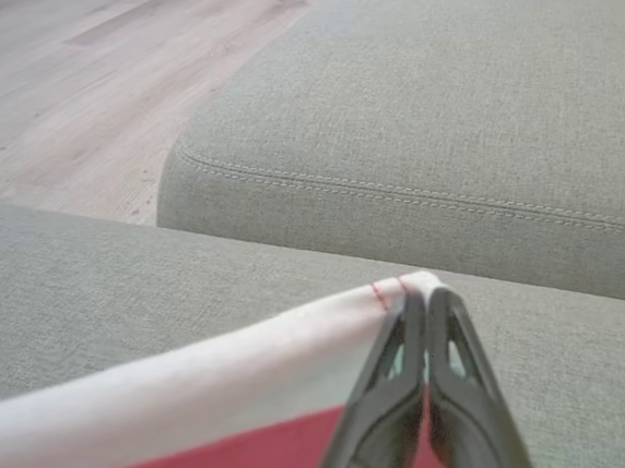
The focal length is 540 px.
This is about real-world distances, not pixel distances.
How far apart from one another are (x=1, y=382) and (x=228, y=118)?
0.28m

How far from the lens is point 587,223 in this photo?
1.094 feet

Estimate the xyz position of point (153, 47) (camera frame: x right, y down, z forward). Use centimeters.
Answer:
(-42.5, -51.1, 161.5)

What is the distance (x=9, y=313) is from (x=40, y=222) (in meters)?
0.09

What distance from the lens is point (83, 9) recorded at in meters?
1.93

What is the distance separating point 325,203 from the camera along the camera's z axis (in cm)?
39.7

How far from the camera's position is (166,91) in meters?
1.39

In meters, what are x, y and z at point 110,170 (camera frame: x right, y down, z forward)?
(-0.379, -0.119, 1.134)

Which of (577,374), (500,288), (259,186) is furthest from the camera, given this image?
(259,186)

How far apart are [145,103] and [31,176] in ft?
1.04

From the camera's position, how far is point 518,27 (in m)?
0.51

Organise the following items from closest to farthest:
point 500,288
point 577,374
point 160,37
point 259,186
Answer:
point 577,374 → point 500,288 → point 259,186 → point 160,37

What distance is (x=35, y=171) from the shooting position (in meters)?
1.15

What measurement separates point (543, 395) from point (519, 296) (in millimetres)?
69

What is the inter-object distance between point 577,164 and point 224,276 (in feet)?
0.82

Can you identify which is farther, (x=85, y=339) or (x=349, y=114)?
(x=349, y=114)

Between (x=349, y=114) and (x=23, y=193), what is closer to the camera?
(x=349, y=114)

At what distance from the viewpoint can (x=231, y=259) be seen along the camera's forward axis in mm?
282

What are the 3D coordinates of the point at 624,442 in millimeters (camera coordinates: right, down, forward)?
(106, 72, 165)

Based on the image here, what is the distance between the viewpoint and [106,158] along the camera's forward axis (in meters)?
1.17

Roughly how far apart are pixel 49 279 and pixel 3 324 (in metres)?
0.03

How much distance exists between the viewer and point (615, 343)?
20.8cm

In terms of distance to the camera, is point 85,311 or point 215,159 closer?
point 85,311
